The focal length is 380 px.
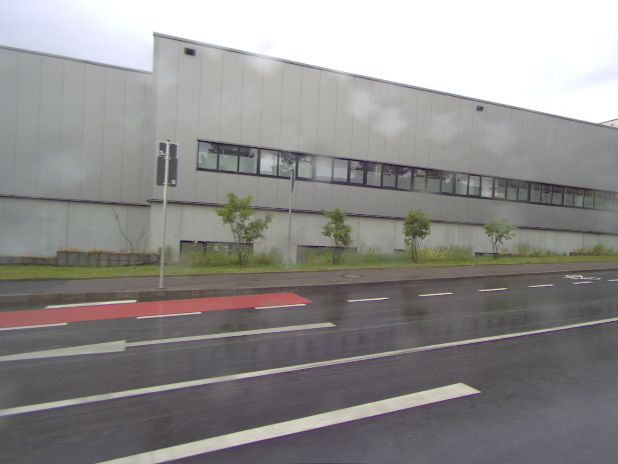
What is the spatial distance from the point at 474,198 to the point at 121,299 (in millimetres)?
21193

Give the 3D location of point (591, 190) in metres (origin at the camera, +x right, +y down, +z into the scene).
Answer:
(20.83, -2.95, 26.92)

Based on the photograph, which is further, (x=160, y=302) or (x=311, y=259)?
(x=311, y=259)

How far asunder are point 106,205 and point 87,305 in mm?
16955

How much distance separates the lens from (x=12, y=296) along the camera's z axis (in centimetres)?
786

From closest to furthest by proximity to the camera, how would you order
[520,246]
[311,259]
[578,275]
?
[578,275] < [311,259] < [520,246]

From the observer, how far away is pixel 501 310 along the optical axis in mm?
18047

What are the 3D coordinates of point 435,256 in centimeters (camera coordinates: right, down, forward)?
(600, 114, 1765)

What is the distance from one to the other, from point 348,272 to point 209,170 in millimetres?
10490

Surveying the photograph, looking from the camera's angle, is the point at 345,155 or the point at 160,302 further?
the point at 345,155

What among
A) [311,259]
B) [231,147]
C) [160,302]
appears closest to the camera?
[160,302]

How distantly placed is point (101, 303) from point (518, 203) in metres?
24.7

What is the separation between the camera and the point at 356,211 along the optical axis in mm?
21134

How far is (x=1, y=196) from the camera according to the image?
2090 centimetres

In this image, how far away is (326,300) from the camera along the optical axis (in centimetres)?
1455

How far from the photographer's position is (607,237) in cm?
2700

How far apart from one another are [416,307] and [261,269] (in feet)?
27.3

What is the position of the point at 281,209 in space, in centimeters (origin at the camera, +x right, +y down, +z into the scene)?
(-141, -112, 2004)

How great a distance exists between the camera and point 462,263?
14.1 metres

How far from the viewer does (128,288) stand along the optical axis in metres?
8.38

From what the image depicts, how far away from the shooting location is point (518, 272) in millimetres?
12769

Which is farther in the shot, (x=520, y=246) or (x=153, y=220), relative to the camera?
(x=520, y=246)

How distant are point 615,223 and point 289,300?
99.3ft
